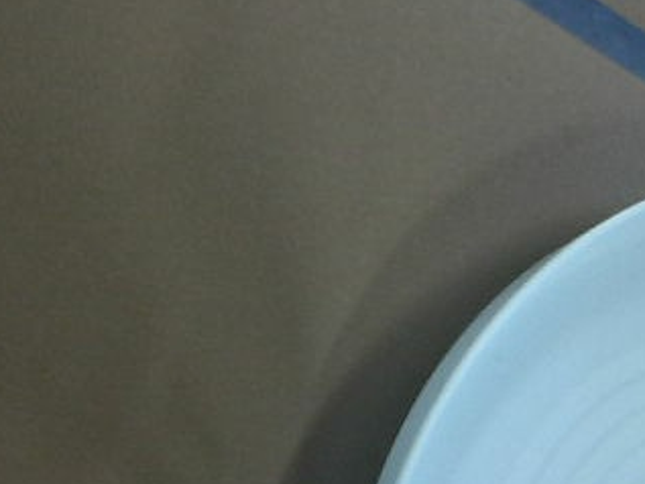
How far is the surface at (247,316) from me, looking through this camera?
0.172 metres
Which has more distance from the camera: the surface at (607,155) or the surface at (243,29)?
The surface at (607,155)
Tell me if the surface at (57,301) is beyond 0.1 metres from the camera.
Yes
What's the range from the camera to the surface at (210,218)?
0.168 metres
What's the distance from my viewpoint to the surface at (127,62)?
0.160 metres
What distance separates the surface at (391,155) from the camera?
0.182 metres
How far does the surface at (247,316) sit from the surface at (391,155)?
0.042 metres
